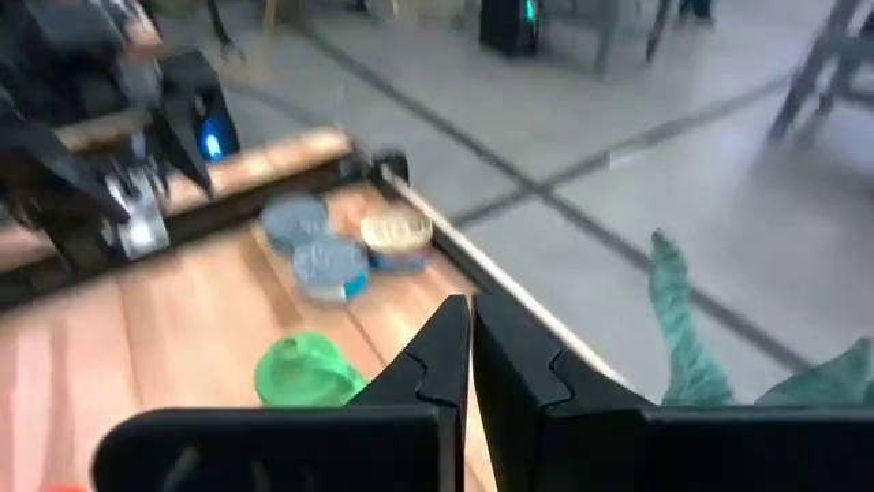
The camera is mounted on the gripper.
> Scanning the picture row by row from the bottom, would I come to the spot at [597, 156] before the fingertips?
no
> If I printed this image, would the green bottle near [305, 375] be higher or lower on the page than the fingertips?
lower
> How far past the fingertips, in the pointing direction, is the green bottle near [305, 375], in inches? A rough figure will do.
4in
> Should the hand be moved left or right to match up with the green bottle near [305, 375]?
left
